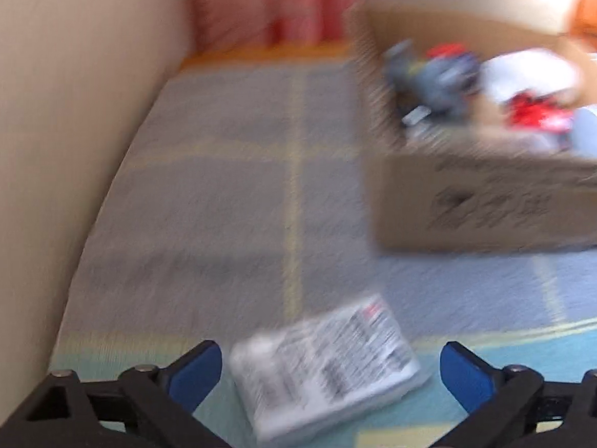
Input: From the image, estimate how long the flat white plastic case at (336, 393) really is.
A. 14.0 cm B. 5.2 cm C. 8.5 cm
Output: C.
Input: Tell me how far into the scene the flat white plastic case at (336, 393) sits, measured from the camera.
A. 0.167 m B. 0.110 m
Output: A.
